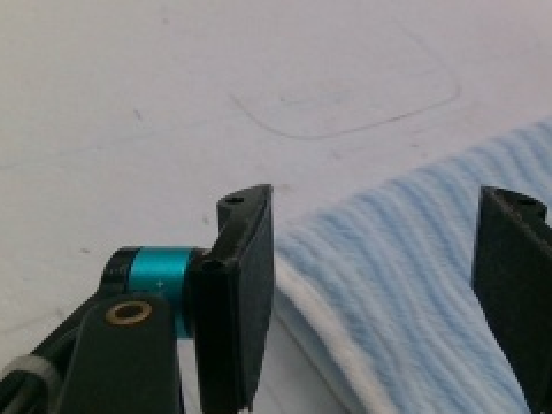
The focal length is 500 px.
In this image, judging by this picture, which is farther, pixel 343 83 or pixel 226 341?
pixel 343 83

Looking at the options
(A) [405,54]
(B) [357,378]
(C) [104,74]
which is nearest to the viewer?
(B) [357,378]

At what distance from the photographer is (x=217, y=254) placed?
7.8cm

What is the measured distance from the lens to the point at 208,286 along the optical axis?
0.074 meters

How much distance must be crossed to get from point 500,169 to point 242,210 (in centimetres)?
17.9

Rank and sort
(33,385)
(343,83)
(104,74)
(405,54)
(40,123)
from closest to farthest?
(33,385) < (40,123) < (104,74) < (343,83) < (405,54)

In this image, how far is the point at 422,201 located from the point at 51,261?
0.136 meters

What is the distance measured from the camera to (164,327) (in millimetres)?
67

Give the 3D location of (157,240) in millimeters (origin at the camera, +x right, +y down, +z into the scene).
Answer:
(-38, 11, 166)

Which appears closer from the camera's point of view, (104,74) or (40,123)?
(40,123)

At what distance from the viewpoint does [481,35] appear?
34.1 cm

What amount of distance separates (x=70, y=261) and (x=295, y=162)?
0.305ft

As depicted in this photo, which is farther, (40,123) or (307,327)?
(40,123)

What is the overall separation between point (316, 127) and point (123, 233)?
0.327 feet

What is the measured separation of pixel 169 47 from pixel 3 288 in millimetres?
136

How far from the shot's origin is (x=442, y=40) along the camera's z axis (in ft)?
1.044

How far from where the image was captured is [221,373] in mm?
77

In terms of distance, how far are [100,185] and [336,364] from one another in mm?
98

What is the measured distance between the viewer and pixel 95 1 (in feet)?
0.805

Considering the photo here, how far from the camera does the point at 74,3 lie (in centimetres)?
24.0

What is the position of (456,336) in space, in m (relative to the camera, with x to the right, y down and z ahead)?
(0.062, 0.044, 0.165)

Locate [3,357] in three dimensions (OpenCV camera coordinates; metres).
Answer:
(-0.068, 0.038, 0.132)

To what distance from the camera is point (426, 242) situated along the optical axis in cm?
18.9
